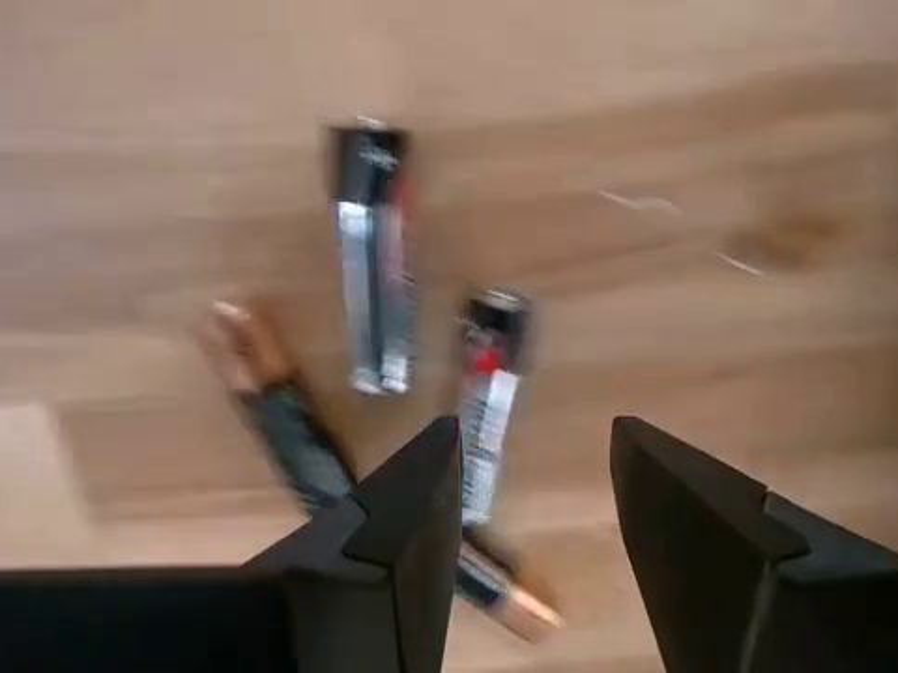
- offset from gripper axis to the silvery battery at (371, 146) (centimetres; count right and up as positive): -3.3, 4.9
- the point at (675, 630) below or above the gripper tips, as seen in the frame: below
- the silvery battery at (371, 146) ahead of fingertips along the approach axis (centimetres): 2.4
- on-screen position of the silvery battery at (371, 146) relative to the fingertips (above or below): above
